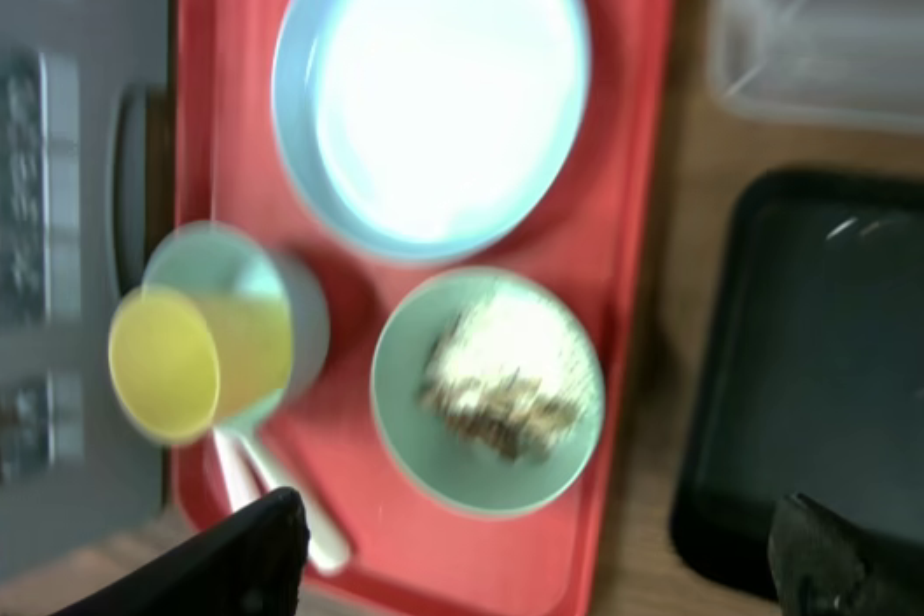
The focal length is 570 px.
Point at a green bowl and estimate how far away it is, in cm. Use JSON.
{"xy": [490, 487], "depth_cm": 30.2}
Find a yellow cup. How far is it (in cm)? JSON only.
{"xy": [167, 356], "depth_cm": 30.3}
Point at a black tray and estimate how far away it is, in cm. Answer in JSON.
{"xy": [902, 391], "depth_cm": 25.2}
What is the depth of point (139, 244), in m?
0.38
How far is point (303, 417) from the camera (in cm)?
36.7
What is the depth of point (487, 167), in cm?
30.4
